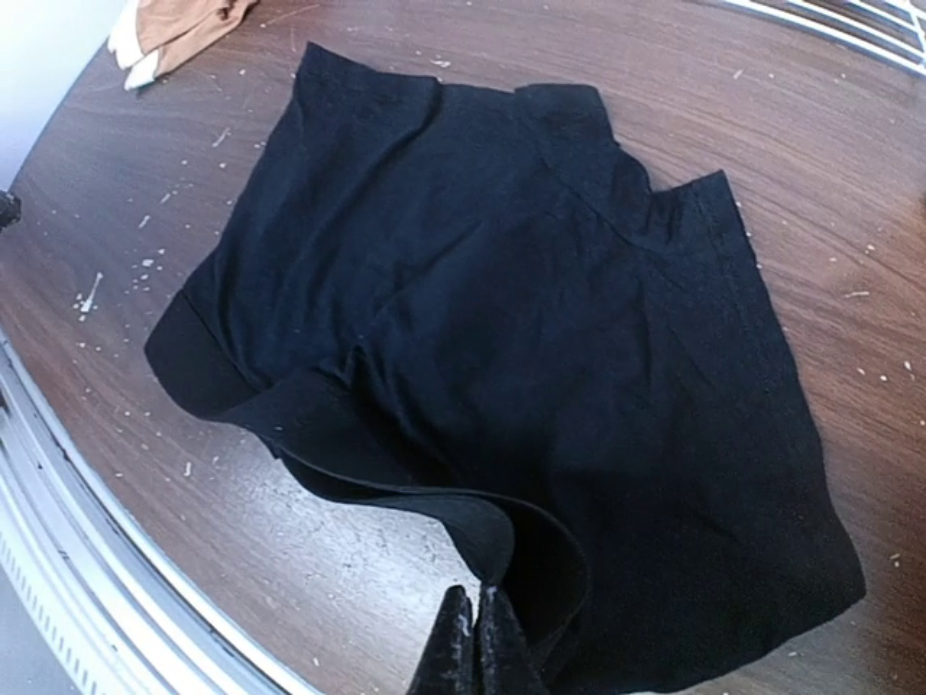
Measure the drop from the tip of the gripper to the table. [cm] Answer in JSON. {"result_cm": 9.3}
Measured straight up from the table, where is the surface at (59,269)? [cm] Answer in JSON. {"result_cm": 0.0}
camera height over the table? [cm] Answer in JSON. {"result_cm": 19.3}
